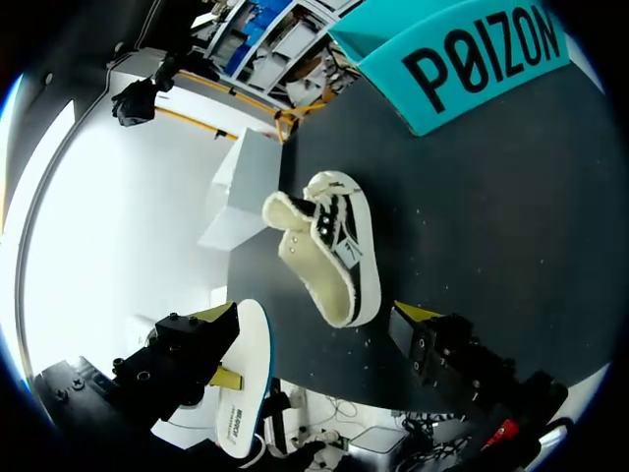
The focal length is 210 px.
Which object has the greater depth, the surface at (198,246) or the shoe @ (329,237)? The surface at (198,246)
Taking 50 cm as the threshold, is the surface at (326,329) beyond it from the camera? No
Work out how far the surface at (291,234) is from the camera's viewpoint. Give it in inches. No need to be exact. Approx. 12 in
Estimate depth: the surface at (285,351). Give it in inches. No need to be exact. Approx. 15 in
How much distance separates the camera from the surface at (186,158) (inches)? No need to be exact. Approx. 58 in
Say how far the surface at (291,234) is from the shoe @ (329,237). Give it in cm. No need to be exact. Approx. 7 cm
